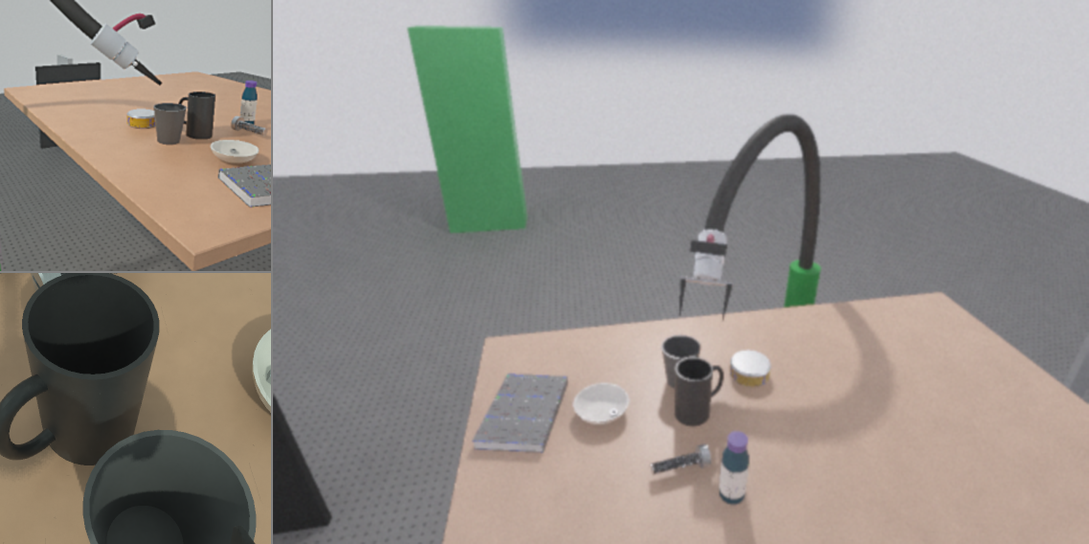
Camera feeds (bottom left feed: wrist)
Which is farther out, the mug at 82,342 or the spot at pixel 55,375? mug at 82,342
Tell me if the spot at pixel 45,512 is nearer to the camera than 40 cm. Yep
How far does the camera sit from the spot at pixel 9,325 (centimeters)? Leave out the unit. 33.8
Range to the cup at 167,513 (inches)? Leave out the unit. 10.6
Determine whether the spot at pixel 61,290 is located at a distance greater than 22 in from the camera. Nope
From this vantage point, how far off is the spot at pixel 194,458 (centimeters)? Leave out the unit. 21.4
